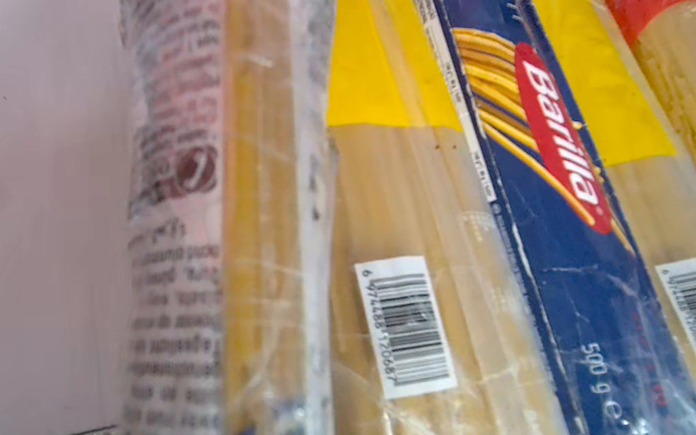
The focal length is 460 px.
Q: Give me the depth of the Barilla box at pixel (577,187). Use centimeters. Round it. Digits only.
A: 21
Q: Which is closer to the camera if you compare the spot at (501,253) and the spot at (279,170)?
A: spot at (279,170)
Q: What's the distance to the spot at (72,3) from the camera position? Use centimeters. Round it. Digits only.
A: 16
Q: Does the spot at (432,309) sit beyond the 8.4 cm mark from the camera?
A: yes
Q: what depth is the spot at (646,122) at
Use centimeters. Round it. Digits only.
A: 27
